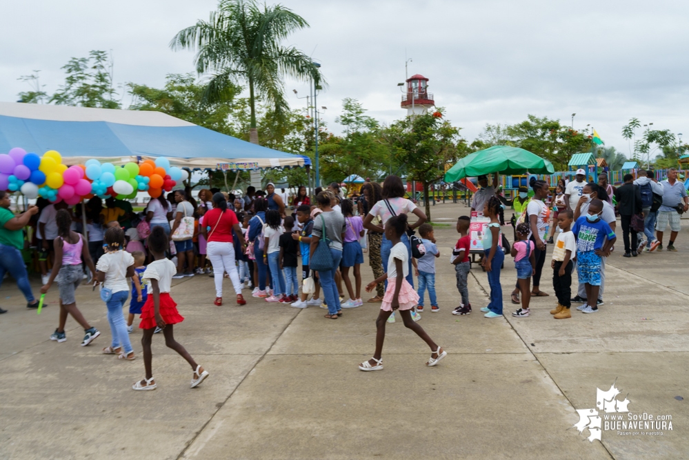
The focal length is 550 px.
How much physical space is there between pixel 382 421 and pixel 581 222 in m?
4.31

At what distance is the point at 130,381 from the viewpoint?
5184 millimetres

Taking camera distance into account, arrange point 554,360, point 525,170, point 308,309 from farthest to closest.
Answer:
point 525,170 > point 308,309 > point 554,360

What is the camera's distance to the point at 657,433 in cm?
381

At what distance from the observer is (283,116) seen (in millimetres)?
17969

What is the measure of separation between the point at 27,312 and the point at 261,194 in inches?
223

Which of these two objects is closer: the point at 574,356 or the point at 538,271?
the point at 574,356

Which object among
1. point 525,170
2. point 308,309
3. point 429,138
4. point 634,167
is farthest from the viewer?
point 634,167

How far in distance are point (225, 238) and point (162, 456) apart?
4716 millimetres

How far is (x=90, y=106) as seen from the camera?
25750 millimetres

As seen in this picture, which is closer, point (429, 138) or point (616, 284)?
point (616, 284)

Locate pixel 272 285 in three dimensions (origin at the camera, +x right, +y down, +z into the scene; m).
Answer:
(-1.16, 0.89, 8.89)

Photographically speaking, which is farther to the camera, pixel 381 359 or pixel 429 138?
pixel 429 138

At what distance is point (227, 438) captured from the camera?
3.95 m

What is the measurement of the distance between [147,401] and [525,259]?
15.6 ft

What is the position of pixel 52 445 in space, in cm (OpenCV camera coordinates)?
(-209, 154, 391)

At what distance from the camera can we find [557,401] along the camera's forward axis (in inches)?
172

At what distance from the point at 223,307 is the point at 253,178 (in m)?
11.4

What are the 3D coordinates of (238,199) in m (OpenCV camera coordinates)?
(-2.48, -0.71, 12.89)

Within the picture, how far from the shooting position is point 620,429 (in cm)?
389

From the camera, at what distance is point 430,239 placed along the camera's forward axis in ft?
23.9

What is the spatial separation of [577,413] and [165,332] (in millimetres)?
3456

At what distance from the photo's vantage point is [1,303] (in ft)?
29.6
